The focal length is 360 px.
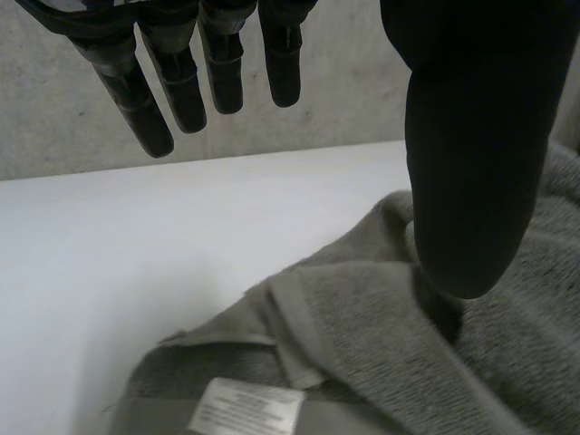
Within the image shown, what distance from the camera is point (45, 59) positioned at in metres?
0.551

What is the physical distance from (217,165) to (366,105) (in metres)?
0.373

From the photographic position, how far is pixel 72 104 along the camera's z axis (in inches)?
23.16

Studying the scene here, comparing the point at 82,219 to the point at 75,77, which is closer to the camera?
the point at 82,219

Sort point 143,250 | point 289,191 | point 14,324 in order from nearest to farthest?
point 14,324 → point 143,250 → point 289,191

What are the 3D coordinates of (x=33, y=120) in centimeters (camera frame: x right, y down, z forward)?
(-42.0, -16.3, 57.6)

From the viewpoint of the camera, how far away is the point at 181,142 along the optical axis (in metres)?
0.680

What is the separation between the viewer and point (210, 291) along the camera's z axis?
0.299 metres

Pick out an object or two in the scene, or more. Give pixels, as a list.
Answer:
- towel (381, 363)
- label (246, 406)

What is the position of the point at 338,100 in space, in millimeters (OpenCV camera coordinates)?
(104, -263, 775)

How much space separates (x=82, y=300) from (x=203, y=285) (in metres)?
0.097

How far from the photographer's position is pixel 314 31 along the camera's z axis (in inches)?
27.43

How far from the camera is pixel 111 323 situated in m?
0.264

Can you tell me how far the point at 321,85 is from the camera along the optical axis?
747mm

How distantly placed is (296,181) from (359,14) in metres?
0.406

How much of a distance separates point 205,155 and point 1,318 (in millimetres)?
484

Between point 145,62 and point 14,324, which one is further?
point 145,62

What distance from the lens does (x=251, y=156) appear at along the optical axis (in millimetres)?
732
